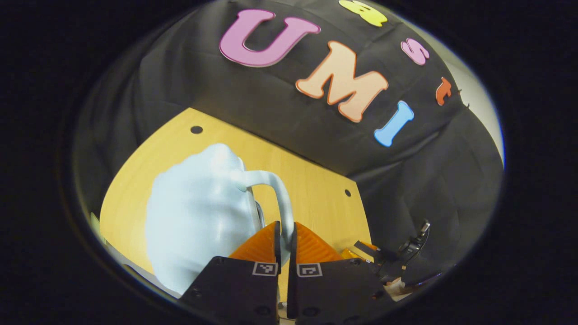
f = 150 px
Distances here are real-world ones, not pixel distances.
1. How far is the spot at (336, 224) to the spot at (298, 138)? Tell me briefly.
Roughly 467 mm.
2. Work out how far the spot at (298, 138) is from the camera's viewpoint. Tell me briefly.
Approximately 647 mm.
3. How far are the spot at (401, 219) and the spot at (287, 176) from each other? Tell me briefly.
roughly 757 mm
